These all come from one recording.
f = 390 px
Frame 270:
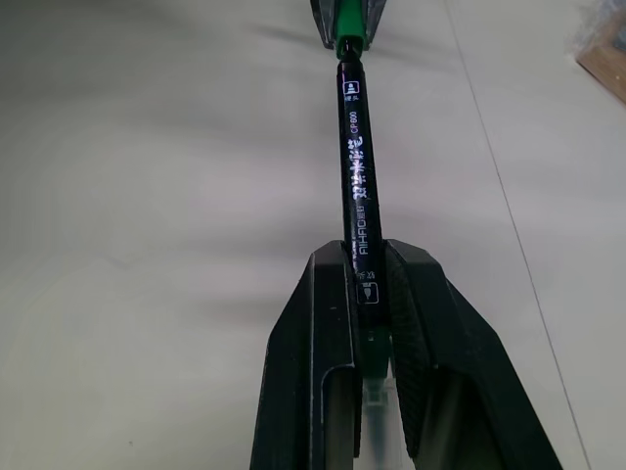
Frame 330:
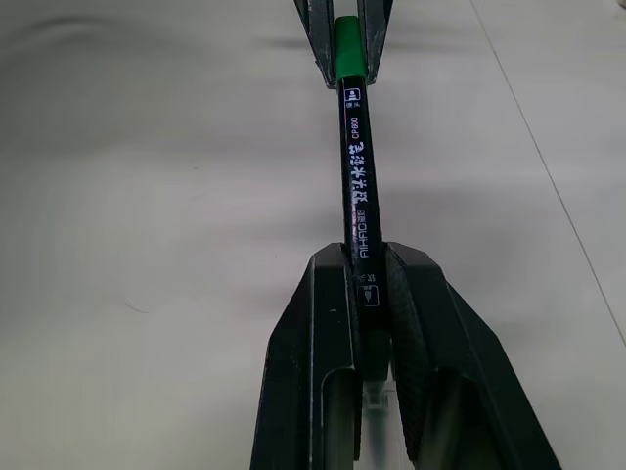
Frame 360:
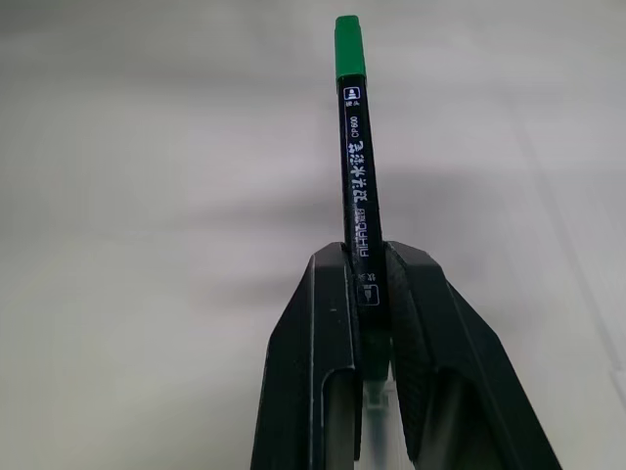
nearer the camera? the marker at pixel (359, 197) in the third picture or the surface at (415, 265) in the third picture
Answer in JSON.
{"answer": "surface at (415, 265) in the third picture"}

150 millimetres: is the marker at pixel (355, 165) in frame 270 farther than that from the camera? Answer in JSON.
{"answer": false}

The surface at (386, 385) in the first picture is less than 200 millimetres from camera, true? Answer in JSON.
{"answer": true}

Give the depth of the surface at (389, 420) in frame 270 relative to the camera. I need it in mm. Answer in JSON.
{"answer_mm": 89}

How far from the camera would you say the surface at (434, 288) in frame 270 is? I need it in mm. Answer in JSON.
{"answer_mm": 70}

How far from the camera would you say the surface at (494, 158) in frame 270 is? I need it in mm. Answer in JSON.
{"answer_mm": 336}

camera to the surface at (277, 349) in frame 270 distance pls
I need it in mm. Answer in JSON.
{"answer_mm": 64}

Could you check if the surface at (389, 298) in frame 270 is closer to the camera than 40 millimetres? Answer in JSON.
{"answer": false}

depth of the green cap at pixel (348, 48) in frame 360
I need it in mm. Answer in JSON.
{"answer_mm": 121}

